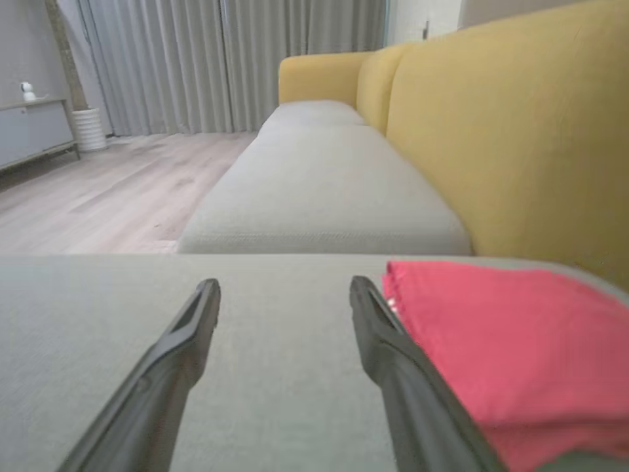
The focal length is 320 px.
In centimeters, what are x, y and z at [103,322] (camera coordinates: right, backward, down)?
(-20.6, -28.9, 8.4)

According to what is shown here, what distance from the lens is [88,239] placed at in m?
1.284

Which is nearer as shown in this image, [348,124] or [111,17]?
[348,124]

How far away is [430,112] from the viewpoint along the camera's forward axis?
0.928 m

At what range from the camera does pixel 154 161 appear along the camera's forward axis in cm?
247.6

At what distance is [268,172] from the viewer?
2.670 ft

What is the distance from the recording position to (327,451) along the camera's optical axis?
7.64 inches

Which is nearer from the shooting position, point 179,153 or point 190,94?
point 179,153

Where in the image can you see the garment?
[515,340]

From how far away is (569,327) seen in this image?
0.721ft

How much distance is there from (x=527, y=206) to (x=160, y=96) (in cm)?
383.8

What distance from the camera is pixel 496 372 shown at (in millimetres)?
198

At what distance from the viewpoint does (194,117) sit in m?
3.553

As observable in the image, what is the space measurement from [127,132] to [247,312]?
13.497 ft

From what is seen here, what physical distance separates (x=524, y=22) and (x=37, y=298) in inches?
33.24

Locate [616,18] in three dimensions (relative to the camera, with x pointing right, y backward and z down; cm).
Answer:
(37.3, -43.0, -26.9)

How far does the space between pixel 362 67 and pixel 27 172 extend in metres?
2.659

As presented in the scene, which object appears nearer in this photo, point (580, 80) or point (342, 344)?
point (342, 344)
